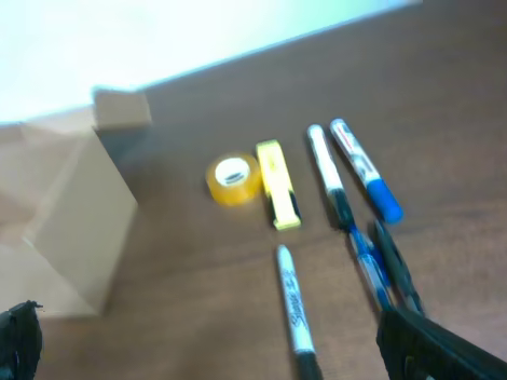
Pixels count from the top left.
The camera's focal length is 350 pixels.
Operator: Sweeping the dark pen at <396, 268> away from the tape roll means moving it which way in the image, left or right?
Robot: right
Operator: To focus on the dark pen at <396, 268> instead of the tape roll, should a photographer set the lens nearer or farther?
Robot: nearer
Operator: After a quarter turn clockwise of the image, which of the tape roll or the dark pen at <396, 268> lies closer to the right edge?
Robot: the tape roll
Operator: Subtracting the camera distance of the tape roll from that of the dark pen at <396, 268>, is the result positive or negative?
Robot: negative
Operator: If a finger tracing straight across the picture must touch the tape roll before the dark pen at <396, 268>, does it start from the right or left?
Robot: left
